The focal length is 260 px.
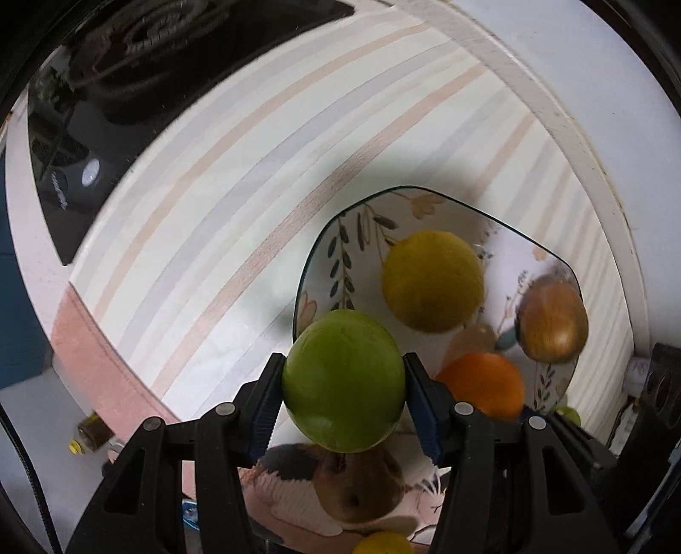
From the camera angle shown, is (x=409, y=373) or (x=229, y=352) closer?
(x=409, y=373)

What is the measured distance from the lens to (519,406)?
0.342ft

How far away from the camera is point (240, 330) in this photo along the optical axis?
16.6cm

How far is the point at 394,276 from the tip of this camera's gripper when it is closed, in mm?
50

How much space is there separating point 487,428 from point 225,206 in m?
0.189

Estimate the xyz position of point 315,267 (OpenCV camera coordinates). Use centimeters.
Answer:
(-1.5, -1.2, 14.4)

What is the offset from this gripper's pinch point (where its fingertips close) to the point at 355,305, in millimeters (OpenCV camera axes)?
(8, -25, 36)

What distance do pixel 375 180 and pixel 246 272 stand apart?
11.1 centimetres

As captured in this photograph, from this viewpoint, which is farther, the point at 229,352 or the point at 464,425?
the point at 229,352

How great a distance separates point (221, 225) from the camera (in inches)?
6.39

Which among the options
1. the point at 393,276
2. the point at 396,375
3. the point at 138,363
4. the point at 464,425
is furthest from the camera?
the point at 138,363

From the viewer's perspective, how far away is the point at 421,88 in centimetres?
17.9

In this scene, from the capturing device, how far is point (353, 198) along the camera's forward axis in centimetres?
17.4

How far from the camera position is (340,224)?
0.478 ft

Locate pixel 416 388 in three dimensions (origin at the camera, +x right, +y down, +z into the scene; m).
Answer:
(0.028, 0.038, 0.093)

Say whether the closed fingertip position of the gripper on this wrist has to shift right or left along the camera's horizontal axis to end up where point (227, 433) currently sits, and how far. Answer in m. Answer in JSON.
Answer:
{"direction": "left", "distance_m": 0.035}

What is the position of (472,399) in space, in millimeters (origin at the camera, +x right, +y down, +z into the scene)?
(66, 55, 112)

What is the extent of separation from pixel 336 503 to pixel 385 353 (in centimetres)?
11.0

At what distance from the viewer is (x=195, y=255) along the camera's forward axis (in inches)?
6.31

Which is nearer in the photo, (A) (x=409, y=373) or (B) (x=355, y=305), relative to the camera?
(A) (x=409, y=373)

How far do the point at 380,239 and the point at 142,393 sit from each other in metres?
0.223

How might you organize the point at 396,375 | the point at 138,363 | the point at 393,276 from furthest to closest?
the point at 138,363 > the point at 393,276 > the point at 396,375

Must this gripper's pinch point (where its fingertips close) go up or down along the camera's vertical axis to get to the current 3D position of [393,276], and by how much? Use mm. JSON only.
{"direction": "up", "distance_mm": 42}

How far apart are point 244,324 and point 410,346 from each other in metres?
0.115

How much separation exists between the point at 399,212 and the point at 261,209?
9.1 cm

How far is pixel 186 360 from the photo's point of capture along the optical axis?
16.1cm

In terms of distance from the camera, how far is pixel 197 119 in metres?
0.155
